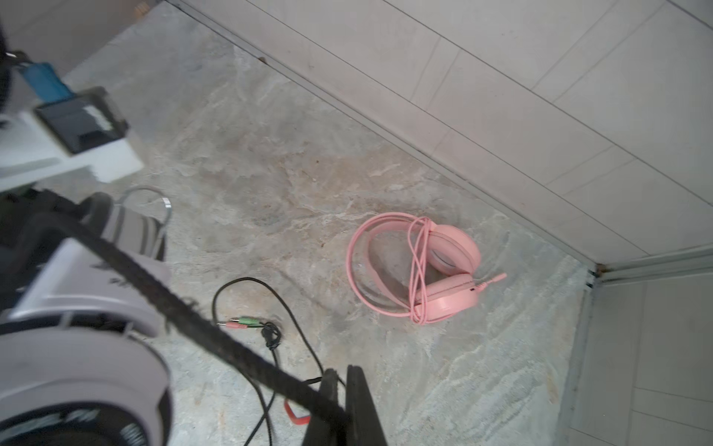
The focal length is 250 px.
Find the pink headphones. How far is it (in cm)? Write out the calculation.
Position in the image: (442, 245)
Edges: (411, 319), (437, 224)
Size in the image = sqrt((437 - 411)**2 + (319 - 224)**2) = 98 px
Physical size ~ 15.6 cm
Distance = focal length * physical size / size in the image = 250 * 15.6 / 98 = 39.8 cm
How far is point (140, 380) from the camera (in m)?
0.107
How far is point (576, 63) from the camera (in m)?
0.335
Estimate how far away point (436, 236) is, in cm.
42.3
